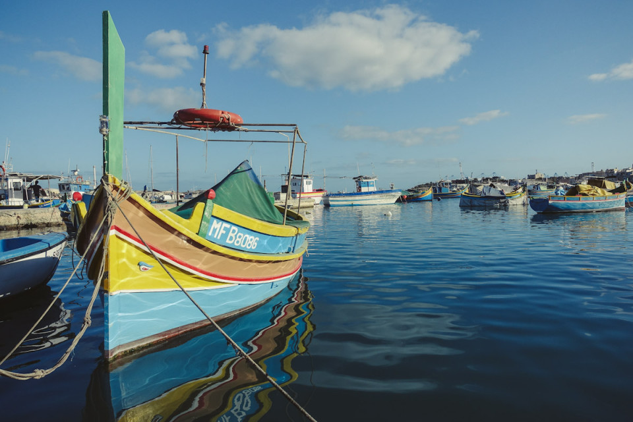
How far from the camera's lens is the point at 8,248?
8.20 m

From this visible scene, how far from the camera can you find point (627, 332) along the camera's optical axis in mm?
4414

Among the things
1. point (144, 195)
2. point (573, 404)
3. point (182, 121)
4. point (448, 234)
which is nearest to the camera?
point (573, 404)

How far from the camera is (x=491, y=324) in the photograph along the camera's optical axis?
4.92 meters

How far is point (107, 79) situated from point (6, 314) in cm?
563

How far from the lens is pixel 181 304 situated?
4.57 meters

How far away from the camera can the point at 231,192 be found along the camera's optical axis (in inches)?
256

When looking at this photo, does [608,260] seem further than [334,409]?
Yes

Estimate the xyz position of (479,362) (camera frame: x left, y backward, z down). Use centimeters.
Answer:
(-197, -383, 182)

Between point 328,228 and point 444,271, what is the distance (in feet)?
41.8

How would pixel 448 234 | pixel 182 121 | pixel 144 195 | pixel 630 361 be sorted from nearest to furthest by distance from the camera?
pixel 630 361
pixel 182 121
pixel 144 195
pixel 448 234

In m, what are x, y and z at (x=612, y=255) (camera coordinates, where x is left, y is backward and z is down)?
(-9.09, -9.76, 1.36)

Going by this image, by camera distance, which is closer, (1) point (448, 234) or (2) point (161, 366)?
(2) point (161, 366)

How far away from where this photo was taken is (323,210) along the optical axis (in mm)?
41875

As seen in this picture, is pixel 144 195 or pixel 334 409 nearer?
pixel 334 409

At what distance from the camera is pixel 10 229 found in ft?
71.4

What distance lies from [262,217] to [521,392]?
5.21 meters

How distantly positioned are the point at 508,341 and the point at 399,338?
144 centimetres

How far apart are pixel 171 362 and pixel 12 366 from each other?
7.01 ft

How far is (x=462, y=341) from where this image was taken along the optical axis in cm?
439

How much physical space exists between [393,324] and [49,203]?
1489 inches

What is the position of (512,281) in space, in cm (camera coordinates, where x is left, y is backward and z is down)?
(-443, -721, 161)

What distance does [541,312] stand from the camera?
5.30 m
